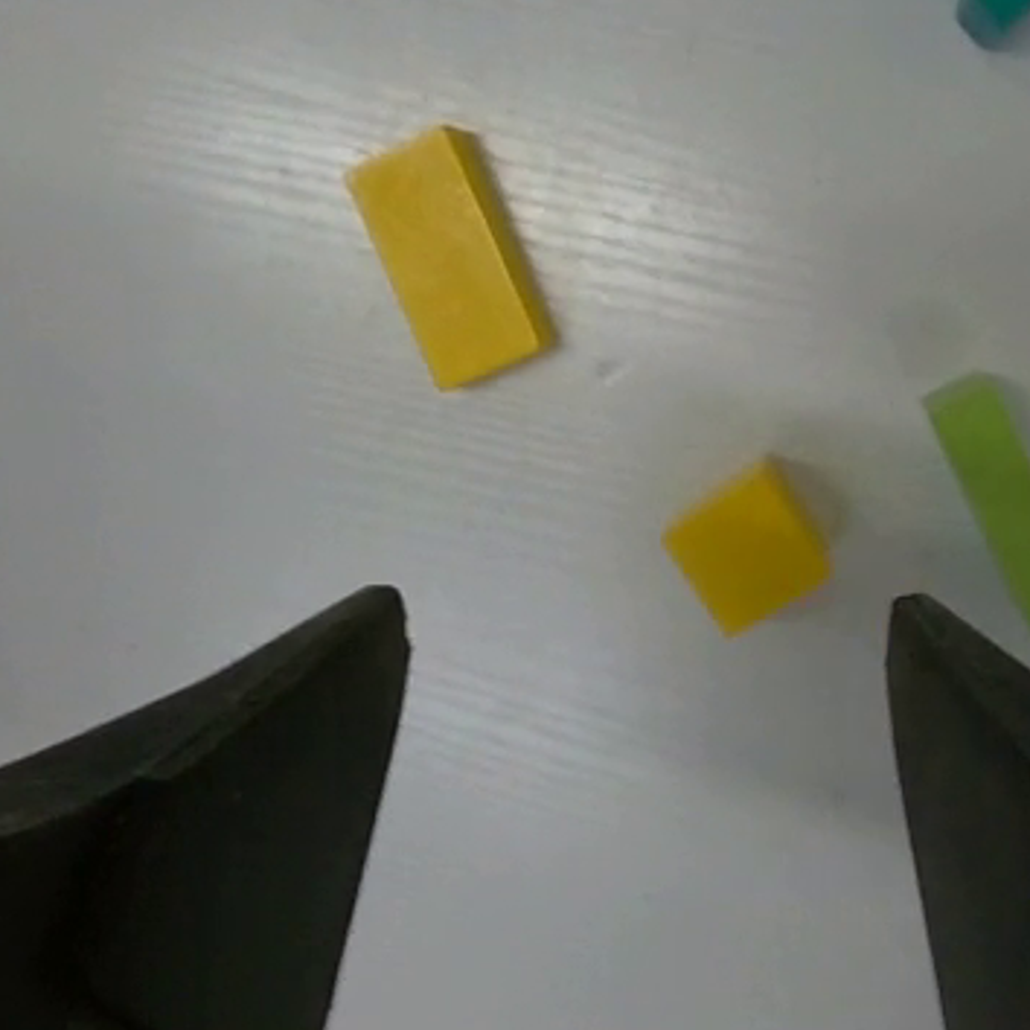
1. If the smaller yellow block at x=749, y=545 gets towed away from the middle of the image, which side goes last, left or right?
Left
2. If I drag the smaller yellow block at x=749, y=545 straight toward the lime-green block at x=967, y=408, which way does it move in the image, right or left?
Right
